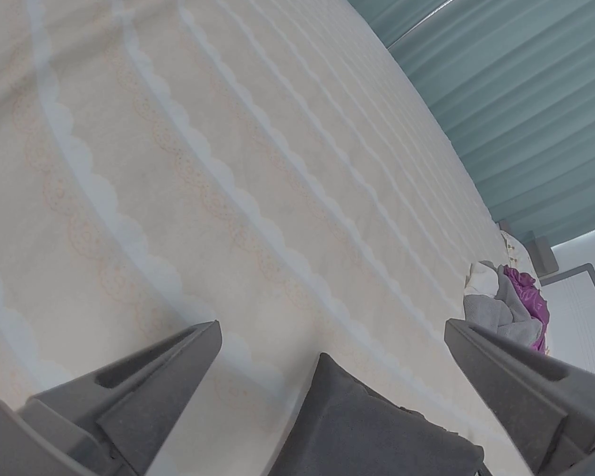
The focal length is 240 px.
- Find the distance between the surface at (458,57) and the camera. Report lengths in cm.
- Close to 90.4 cm.
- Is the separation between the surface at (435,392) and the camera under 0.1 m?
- No
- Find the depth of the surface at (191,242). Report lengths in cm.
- Around 14.5 cm.
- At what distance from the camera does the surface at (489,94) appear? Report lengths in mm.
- Looks like 923 mm.
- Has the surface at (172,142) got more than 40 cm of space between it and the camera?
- No
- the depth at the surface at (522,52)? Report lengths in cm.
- Approximately 69.3 cm.
